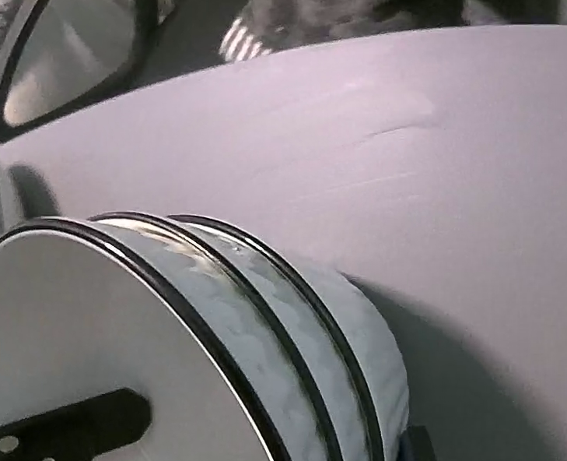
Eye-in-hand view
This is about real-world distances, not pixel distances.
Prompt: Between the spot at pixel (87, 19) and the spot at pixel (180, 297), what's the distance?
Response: Roughly 109.5 cm

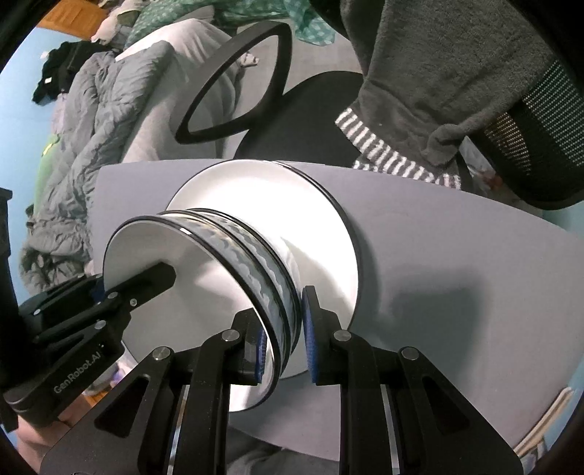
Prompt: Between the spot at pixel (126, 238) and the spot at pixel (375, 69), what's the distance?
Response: Roughly 39.3 cm

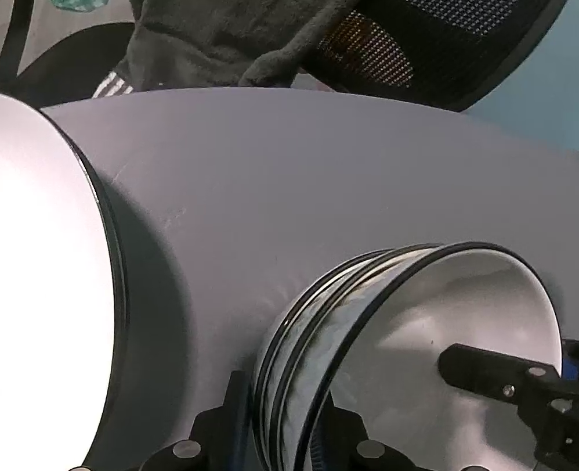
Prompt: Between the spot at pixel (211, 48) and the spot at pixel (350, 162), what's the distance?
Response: Roughly 26.3 cm

